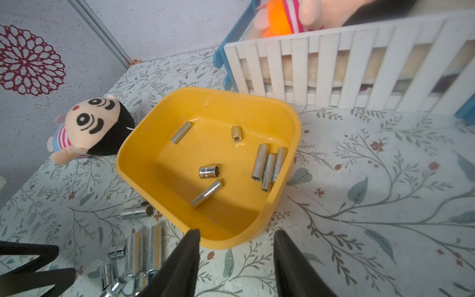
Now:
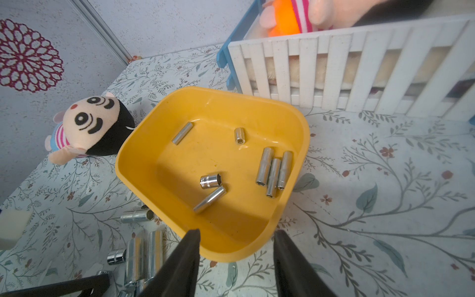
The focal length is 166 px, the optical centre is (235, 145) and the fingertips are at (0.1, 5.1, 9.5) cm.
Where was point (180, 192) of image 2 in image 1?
[179, 189]
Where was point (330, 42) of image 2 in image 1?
[320, 41]
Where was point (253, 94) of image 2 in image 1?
[249, 93]
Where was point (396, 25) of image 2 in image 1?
[382, 24]
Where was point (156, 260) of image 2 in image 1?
[155, 253]
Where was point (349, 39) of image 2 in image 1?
[337, 38]
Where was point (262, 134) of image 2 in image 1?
[258, 132]
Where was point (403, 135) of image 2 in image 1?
[392, 129]
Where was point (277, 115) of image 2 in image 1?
[272, 112]
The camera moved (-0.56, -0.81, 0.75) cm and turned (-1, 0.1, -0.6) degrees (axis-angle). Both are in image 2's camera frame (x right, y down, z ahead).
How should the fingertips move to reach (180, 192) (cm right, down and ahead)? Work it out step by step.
In image 1: (179, 189)
Lens distortion: small
Without the rotation = (179, 189) rotated by (1, -0.1, 0.6) degrees = (178, 185)
Disparity in y = 185 - 192 = -7 px, too small to triangulate
Estimated depth ~ 25.0 cm
Right of the camera ~ -8.1 cm
Down from the camera ~ 6.7 cm
Offset = (right, down, depth) - fingertips = (-8.1, 6.7, 25.0) - (0.1, 5.1, 9.5) = (-8.2, 1.6, 15.5) cm
Between the fingers? no
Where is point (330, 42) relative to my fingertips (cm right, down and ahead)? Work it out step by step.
In image 1: (320, 41)
Lens distortion: small
Without the rotation = (320, 41) rotated by (1, -0.1, 0.6) degrees = (322, 38)
Disparity in x = 322 - 330 = -8 px, too small to triangulate
Estimated depth ~ 17.7 cm
Right of the camera ~ 10.2 cm
Down from the camera ~ -10.3 cm
Offset = (right, down, depth) - fingertips = (10.2, -10.3, 17.7) - (0.1, 5.1, 9.5) = (10.1, -15.4, 8.2) cm
Between the fingers? no
